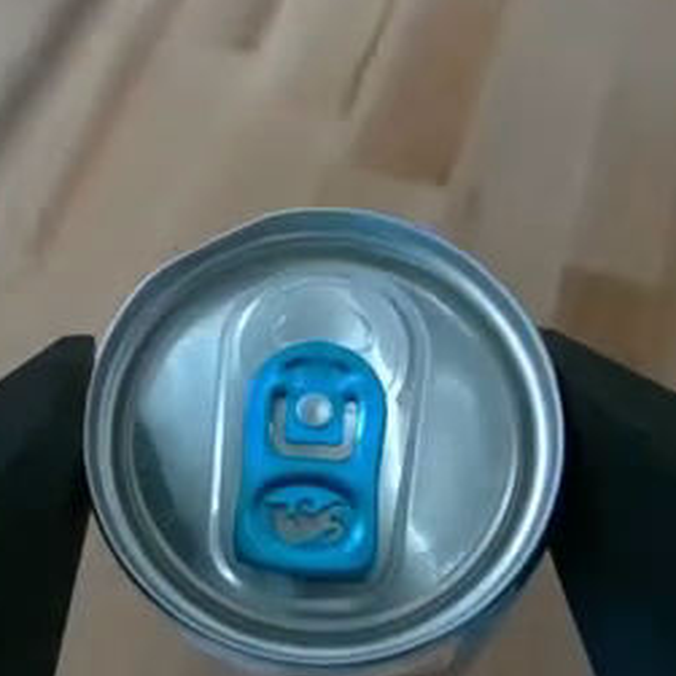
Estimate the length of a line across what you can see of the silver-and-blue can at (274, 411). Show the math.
Physical span ≈ 4.7 cm
Edge pixels: (121, 310), (525, 579)
Span in the image = √((525 − 121)² + (579 − 310)²) = 485 px
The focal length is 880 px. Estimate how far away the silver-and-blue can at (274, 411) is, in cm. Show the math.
Depth = focal length × physical span ÷ span in the image = 880 × 4.7 ÷ 485 = 8.5 cm
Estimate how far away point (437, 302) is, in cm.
9.2
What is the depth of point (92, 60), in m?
0.379
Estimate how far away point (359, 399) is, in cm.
8.7
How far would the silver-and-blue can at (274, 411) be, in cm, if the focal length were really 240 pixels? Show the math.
Depth = focal length × physical span ÷ span in the image = 240 × 4.7 ÷ 485 = 2.3 cm
